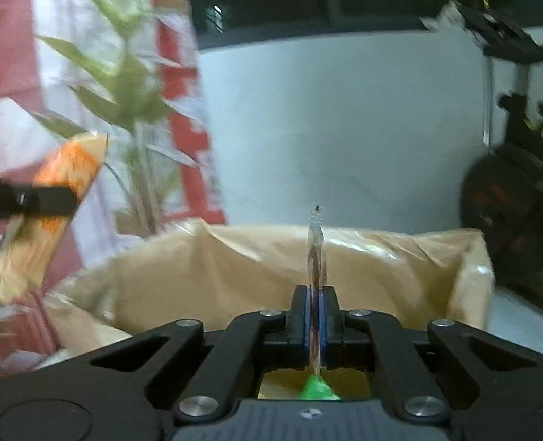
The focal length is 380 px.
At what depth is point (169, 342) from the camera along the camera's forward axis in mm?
83

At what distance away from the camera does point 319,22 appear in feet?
4.14

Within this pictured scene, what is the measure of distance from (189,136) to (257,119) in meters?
0.38

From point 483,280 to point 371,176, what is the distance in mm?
1150

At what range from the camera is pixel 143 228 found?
764 millimetres

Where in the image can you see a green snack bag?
(315, 389)

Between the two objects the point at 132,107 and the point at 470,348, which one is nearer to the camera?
the point at 470,348

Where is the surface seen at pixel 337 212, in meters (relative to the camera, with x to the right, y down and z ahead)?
(0.228, -0.028, 1.321)

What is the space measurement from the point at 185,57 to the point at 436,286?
0.73 m

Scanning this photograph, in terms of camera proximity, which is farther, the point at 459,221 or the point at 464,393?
the point at 459,221

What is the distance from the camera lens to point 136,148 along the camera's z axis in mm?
728

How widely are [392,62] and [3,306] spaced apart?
133.5 cm

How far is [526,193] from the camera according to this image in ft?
3.28

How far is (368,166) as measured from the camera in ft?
4.28

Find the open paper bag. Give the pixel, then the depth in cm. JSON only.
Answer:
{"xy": [237, 273], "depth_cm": 38.9}

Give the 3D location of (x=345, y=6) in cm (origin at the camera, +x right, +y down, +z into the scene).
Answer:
(26.3, -80.0, 126.3)

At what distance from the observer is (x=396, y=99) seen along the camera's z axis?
1270 millimetres

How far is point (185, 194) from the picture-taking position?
84.0 centimetres

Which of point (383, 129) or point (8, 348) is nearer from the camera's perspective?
point (8, 348)
